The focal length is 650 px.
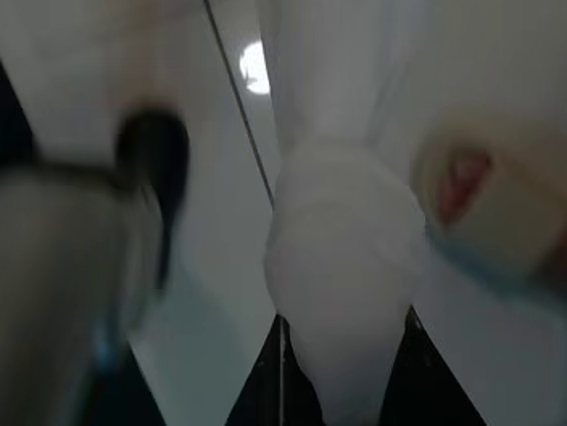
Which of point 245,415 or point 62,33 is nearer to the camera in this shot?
point 245,415

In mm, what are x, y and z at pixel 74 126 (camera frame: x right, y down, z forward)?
(-202, -83, 630)

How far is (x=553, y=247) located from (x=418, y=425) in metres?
0.597

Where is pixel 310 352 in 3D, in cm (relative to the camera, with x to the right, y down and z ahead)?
(0.3, 1.6, 7.4)

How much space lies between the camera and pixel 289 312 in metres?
0.076

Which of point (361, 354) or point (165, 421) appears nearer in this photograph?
point (361, 354)

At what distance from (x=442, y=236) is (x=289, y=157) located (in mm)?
592

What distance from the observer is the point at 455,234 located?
64.4 cm

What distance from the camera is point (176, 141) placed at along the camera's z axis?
62.0 cm

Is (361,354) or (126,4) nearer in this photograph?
(361,354)

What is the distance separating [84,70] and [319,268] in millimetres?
600

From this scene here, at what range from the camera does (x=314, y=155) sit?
0.087 metres

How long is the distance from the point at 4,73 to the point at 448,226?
1.495ft

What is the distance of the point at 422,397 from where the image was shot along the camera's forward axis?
71mm

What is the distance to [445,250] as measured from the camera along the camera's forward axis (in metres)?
0.671

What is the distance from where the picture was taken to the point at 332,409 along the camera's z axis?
0.072 m

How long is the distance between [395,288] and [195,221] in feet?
1.918

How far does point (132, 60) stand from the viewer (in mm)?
625

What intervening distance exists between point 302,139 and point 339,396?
0.119 ft

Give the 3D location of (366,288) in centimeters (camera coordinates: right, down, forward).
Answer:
(1.0, 0.9, 7.5)

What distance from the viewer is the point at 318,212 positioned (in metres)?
0.079
